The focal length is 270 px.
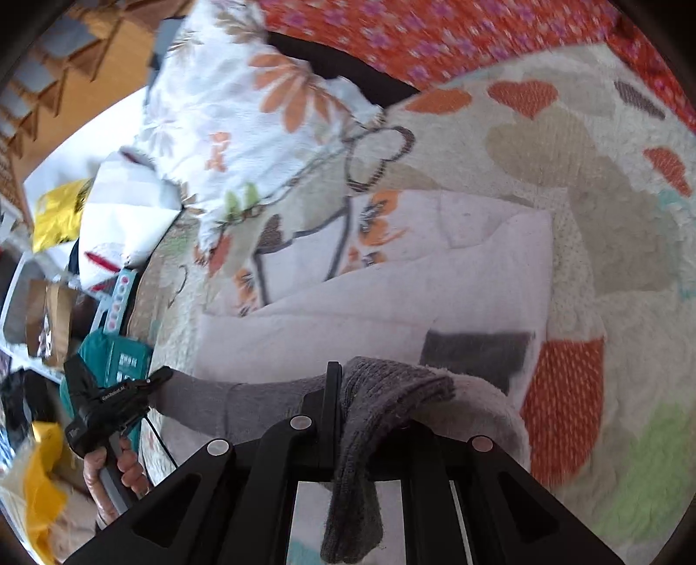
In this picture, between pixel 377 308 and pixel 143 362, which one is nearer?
pixel 377 308

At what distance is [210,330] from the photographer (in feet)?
1.19

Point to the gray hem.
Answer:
[243,404]

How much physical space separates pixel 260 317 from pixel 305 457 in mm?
239

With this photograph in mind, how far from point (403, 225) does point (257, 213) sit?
11.97 inches

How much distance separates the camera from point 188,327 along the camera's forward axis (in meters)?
0.45

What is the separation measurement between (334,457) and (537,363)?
0.14 metres

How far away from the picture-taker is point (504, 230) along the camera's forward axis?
150 millimetres

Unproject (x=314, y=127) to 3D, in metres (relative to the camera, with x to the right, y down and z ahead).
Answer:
(-0.041, -0.245, 0.324)

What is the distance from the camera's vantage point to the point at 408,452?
6.8 centimetres

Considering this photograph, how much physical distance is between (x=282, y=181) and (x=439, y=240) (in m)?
0.30

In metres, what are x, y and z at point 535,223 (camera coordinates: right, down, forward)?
(0.125, -0.049, 0.136)

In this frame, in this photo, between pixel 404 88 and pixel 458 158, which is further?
pixel 404 88

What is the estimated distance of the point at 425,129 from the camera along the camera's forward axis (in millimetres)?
252

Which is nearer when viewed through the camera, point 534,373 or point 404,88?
point 534,373

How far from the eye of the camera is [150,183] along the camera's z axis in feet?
1.86

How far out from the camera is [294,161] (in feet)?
1.19

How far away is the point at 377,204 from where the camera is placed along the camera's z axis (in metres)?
0.24
